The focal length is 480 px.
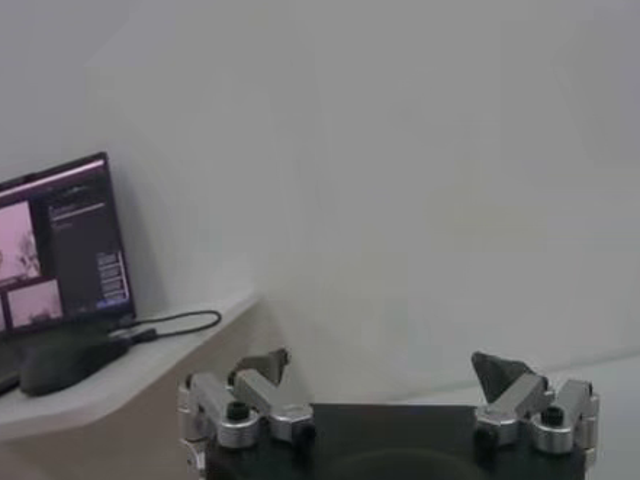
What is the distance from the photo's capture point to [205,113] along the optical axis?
0.729 meters

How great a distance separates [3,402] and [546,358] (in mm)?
626

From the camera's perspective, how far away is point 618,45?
571 mm

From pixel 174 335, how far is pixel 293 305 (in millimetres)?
200

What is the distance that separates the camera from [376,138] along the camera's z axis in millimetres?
663

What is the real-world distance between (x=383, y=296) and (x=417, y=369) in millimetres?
114

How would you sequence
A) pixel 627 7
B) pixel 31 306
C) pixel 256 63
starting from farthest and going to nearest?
pixel 31 306, pixel 256 63, pixel 627 7

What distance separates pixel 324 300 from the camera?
2.299ft

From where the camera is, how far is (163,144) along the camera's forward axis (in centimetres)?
75.2

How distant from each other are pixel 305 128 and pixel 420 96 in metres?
0.166

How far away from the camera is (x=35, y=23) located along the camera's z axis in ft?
2.611

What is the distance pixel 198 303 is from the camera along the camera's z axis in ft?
2.438

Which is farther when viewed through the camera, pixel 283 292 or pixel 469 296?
pixel 283 292

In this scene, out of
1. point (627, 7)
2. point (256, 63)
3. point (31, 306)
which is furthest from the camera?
point (31, 306)

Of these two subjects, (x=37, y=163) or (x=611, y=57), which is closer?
(x=611, y=57)

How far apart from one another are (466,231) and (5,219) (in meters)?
0.726

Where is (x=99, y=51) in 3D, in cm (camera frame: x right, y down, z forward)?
(-33.7, -29.0, 76.9)

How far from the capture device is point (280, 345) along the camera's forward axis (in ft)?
2.377

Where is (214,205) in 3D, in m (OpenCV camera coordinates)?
(-0.157, -0.052, 0.737)

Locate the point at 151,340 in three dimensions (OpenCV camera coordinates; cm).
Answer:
(-19.4, 11.6, 57.1)

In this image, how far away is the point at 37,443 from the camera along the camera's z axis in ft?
2.791

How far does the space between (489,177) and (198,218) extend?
43.1cm

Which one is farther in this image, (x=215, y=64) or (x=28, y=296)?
(x=28, y=296)
